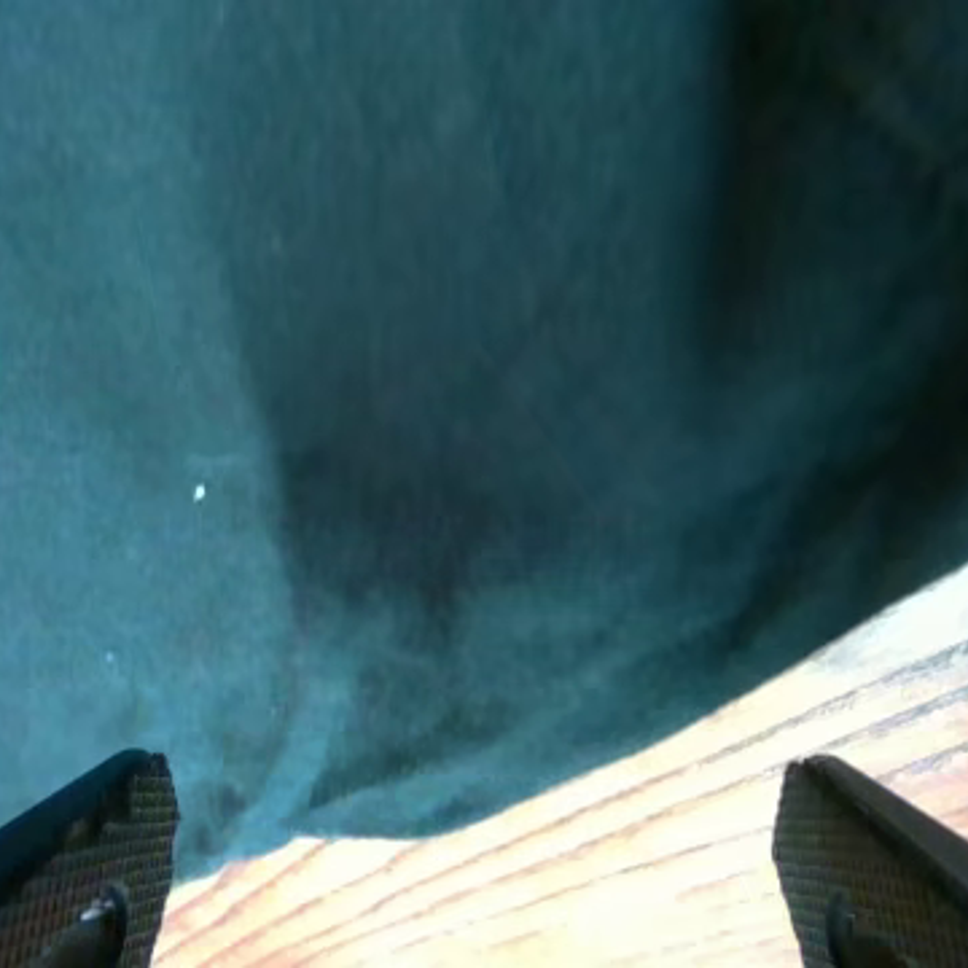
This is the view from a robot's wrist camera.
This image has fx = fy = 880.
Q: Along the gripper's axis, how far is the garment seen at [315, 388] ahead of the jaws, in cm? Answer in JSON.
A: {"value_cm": 2.1}
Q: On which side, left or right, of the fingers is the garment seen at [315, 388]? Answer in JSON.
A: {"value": "left"}
